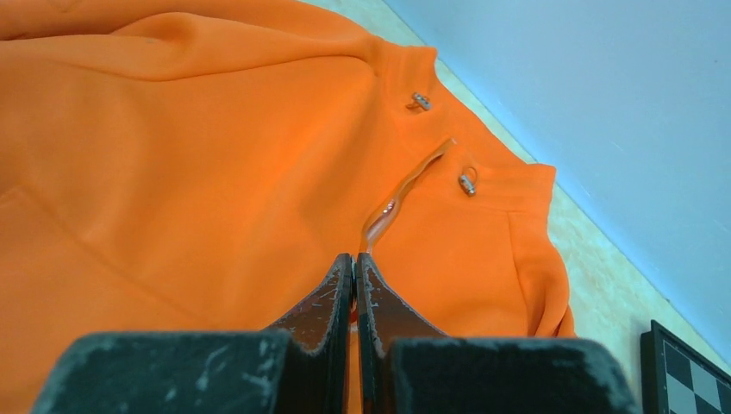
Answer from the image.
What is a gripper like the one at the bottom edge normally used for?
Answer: Grasping and holding objects
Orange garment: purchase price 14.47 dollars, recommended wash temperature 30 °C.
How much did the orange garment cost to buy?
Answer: 14.47 dollars
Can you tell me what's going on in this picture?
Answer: A dark two-fingered gripper is positioned over an orange garment spread on a pale surface, with part of a black-and-white checkered board at the lower right.
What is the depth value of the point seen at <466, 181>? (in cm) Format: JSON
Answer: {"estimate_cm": 37.2}
